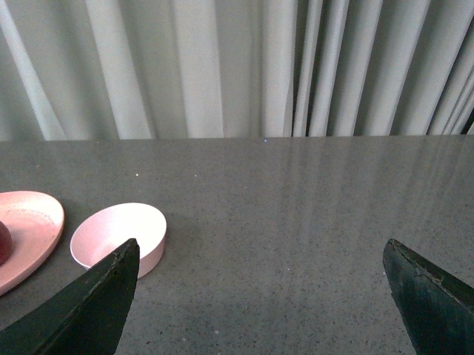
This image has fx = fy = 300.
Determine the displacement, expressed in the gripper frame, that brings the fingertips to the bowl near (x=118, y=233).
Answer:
Left 18.6 cm, down 21.8 cm and forward 26.4 cm
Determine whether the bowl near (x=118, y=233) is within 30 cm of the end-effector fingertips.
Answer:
No
